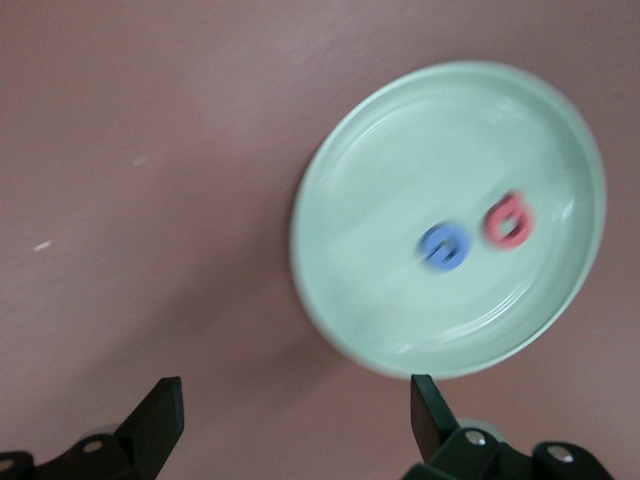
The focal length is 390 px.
Approaching the blue letter at column 444, row 245: gripper up or down in frame? -> up
To reach the mint green plate at column 400, row 170, does the red letter at column 509, row 222 need to go left or right, judging by the image? -> left
Centring the blue letter at column 444, row 245 horizontally in the frame: does it need to travel right or left? -> left
can you tell me if the blue letter at column 444, row 245 is down or up from the mint green plate at column 400, row 170 in the picture? -> down
